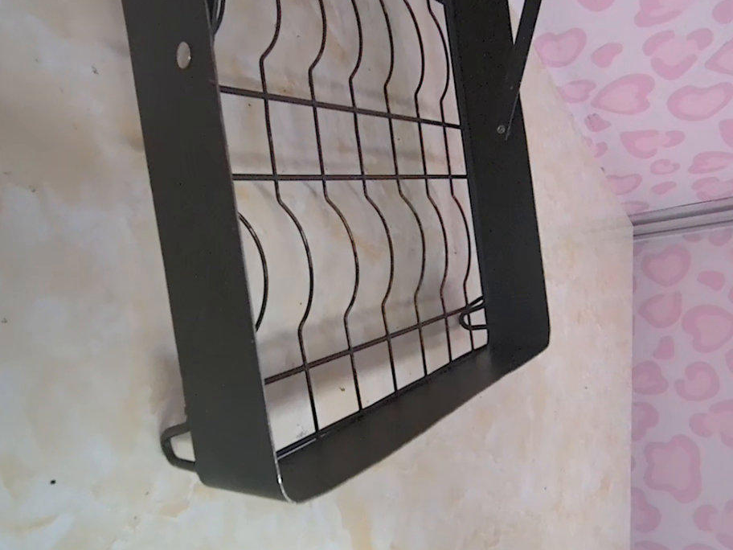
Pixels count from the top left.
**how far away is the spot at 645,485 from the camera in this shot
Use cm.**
Depth: 82.4cm.

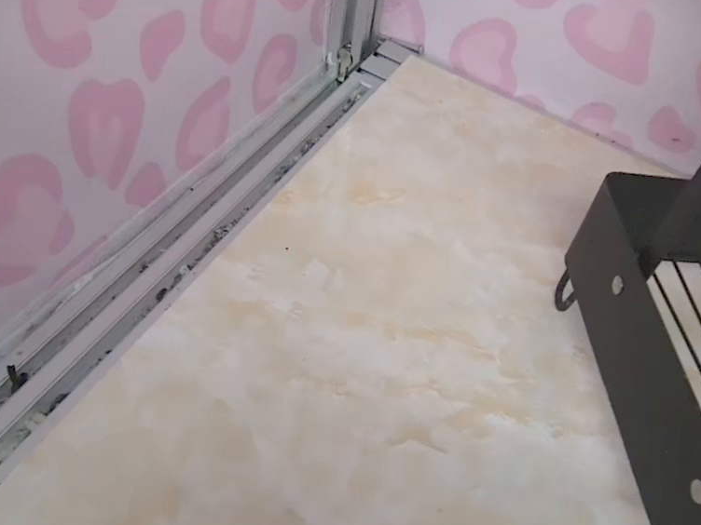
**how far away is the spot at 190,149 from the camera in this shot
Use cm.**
Depth: 43.4cm.

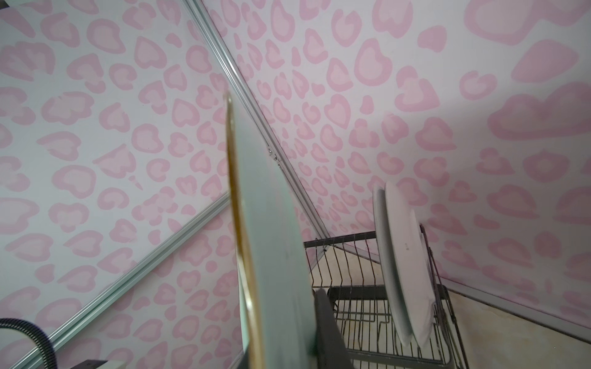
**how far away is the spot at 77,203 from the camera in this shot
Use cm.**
Depth: 47.3cm.

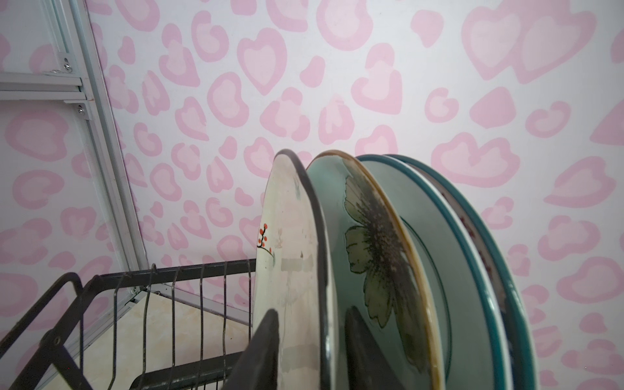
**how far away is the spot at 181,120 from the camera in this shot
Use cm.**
Depth: 36.5cm.

